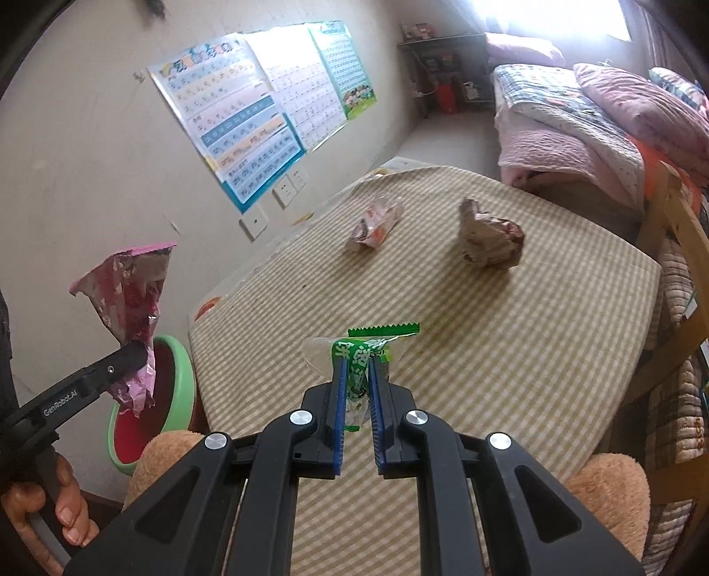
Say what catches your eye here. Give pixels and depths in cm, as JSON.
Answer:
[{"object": "small green wrapper", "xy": [359, 354], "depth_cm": 11.7}, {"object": "big table", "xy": [509, 354], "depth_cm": 21.1}, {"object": "crumpled brown paper ball", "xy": [487, 241], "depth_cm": 24.2}]

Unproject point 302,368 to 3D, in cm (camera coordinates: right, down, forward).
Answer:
(-5.6, 7.4, 28.2)

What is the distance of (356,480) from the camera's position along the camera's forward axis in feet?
0.627

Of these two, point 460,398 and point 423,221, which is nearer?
point 460,398

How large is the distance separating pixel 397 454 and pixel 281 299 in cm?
32.1

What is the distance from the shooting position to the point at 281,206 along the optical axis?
89.8 cm

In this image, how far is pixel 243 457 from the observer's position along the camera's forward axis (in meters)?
0.063

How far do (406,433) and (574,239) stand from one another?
333mm

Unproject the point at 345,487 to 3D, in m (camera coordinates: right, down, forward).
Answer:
(-0.008, 0.159, 0.190)

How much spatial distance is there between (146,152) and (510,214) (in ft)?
2.573

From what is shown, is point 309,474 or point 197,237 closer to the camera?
point 309,474

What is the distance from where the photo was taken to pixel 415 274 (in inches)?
12.08

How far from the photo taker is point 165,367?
0.350 m

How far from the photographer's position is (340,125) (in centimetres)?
108.3

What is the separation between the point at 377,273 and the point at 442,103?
227.6 centimetres

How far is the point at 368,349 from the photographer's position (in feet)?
0.389

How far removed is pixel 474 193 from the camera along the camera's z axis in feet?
1.183

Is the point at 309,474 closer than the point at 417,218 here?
Yes
